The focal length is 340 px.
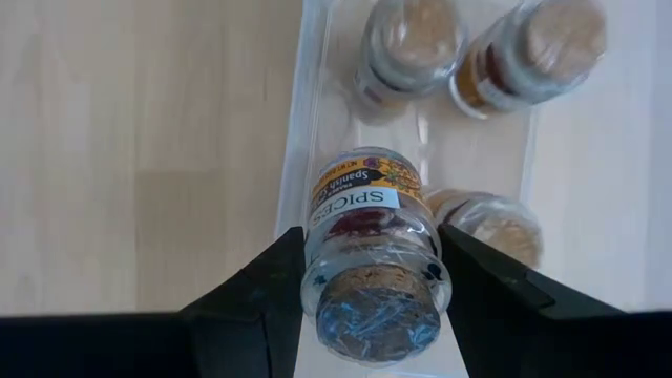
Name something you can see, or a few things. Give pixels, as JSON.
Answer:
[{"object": "cork-topped glass spice jar", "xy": [370, 247]}]

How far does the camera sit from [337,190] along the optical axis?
3.93 inches

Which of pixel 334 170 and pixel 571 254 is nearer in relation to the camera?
pixel 334 170

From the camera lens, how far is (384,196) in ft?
0.304

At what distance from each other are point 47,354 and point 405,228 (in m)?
0.070

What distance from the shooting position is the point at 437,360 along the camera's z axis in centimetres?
18.8

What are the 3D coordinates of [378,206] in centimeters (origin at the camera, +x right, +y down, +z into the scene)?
(1.2, 0.5, 9.0)

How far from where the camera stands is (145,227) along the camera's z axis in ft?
0.587

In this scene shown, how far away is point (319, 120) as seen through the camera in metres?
0.181

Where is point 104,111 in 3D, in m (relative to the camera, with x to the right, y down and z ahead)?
(-0.120, -0.040, 0.177)

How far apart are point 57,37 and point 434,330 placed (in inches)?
8.77

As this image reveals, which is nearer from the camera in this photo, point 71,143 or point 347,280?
point 347,280

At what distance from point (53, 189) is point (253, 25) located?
5.34 inches

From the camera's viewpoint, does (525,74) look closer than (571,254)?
Yes

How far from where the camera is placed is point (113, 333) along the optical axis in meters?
0.034

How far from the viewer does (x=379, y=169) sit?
103mm

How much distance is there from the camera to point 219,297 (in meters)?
0.062

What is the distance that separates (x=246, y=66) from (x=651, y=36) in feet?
0.735
